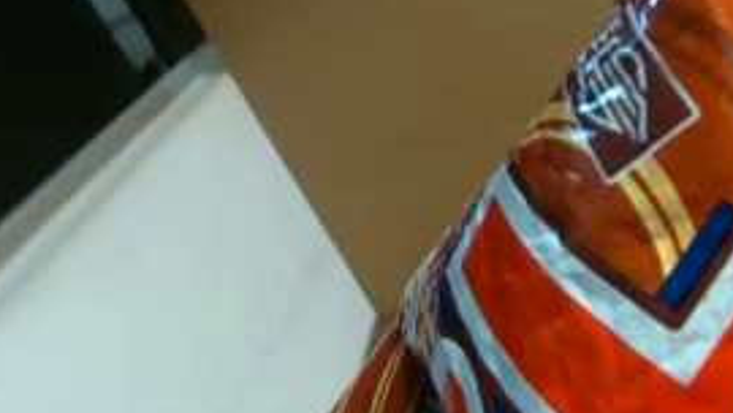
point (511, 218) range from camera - 3.2 in
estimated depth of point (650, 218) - 2.9 in
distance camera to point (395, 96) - 39.0 in
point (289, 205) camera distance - 41.5 in
